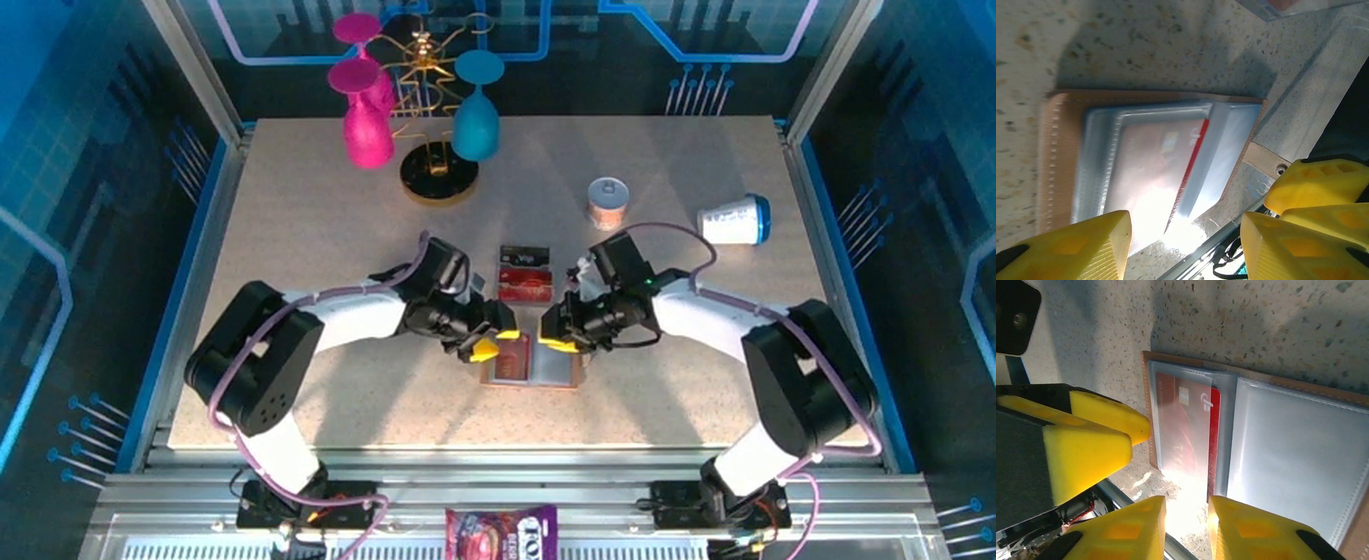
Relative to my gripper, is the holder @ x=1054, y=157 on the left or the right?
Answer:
left
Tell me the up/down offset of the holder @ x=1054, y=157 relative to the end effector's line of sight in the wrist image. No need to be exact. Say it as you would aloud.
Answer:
three centimetres up
